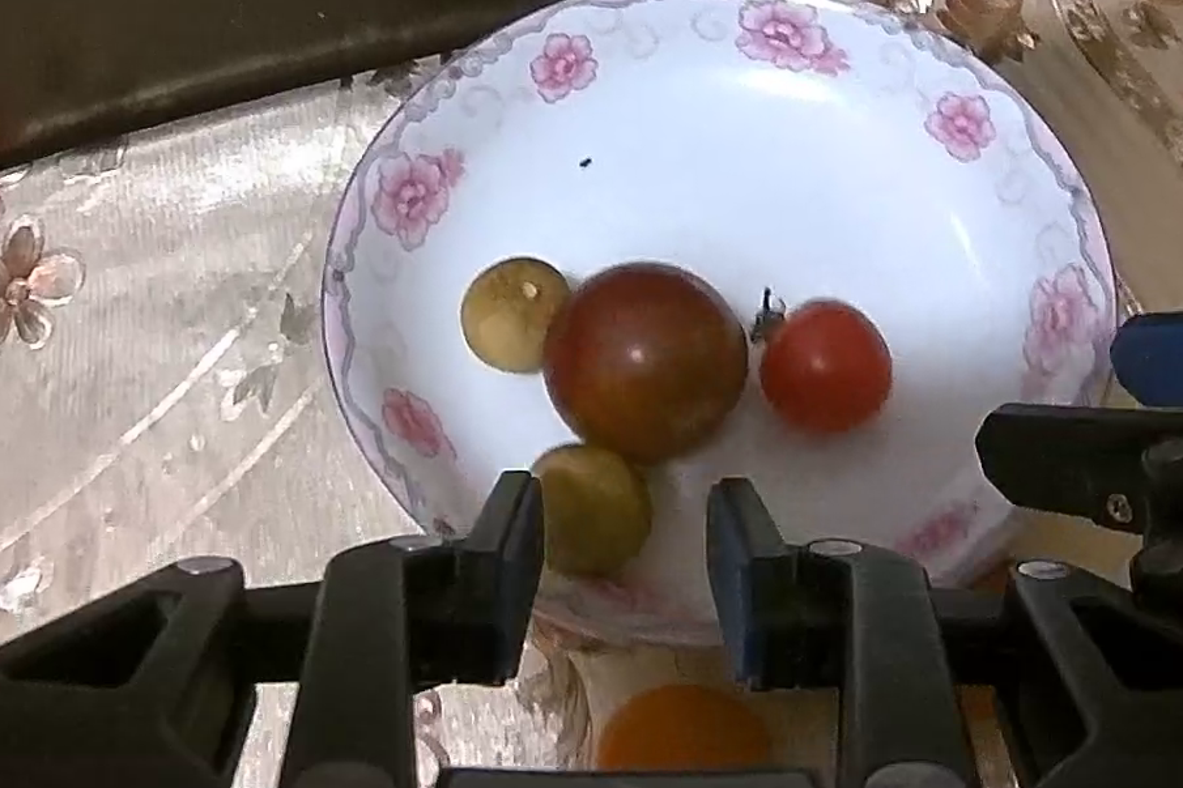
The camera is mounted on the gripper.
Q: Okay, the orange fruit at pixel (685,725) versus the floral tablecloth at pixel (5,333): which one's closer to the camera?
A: The orange fruit is the nearer one.
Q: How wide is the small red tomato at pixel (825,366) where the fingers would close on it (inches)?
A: Best guess: 1.2 in.
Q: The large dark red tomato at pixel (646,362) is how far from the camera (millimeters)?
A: It's 189 mm away.
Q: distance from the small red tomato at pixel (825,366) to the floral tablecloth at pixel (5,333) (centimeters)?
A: My estimate is 22.6 cm.
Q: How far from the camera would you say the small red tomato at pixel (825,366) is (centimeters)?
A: About 20.1 cm from the camera.
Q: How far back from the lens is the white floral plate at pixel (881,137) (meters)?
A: It's roughly 0.258 m from the lens.
